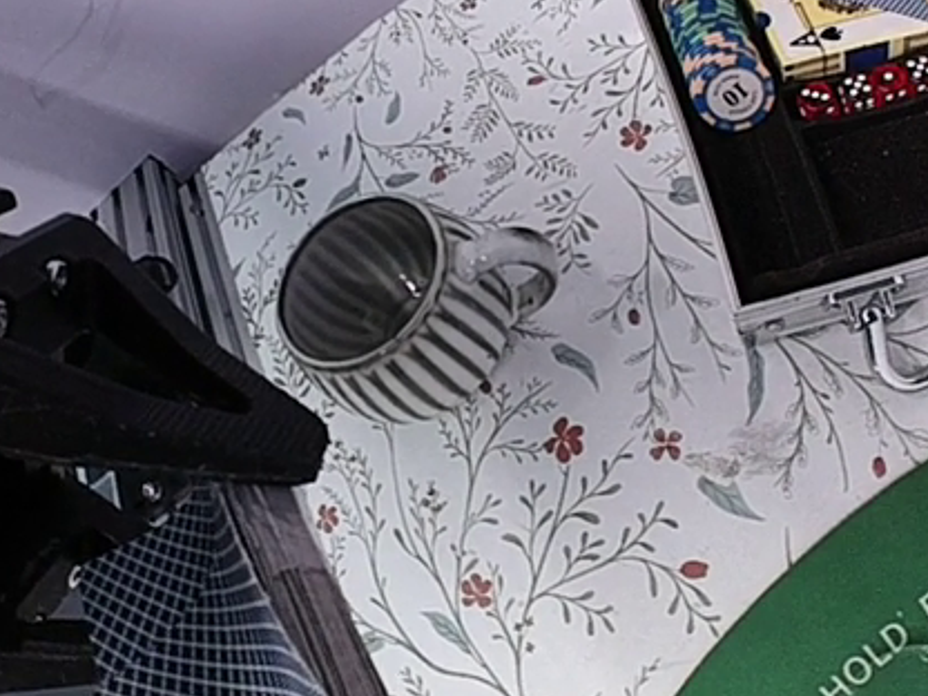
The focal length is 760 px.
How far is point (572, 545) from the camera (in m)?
0.309
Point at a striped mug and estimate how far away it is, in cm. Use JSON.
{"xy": [436, 313], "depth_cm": 30.3}
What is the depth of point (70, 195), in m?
0.620
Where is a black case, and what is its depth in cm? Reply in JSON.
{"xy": [824, 206], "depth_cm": 28.3}
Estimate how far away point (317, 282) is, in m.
0.349
